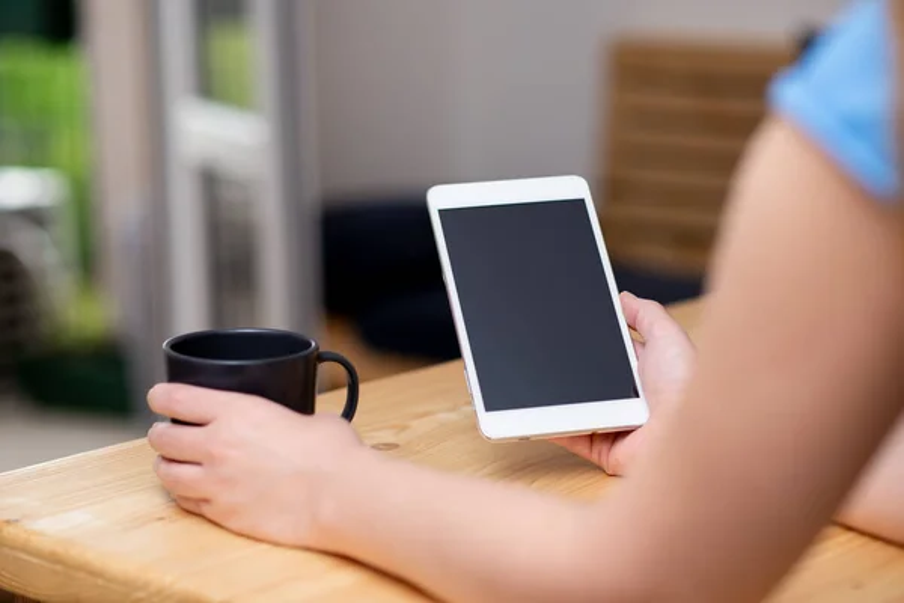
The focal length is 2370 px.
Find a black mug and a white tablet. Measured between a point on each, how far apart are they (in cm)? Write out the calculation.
Black mug: at (256, 365), depth ≈ 149.8 cm
White tablet: at (537, 309), depth ≈ 162.9 cm
Difference across the image ≈ 18.5 cm
Depth difference = 162.9 − 149.8 = 13.1 cm
Straight-line distance = √(difference across the image² + depth difference²) = √(18.5² + 13.1²) = 22.7 cm
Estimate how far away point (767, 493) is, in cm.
124.1
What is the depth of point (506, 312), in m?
1.619
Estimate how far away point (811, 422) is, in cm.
121.3
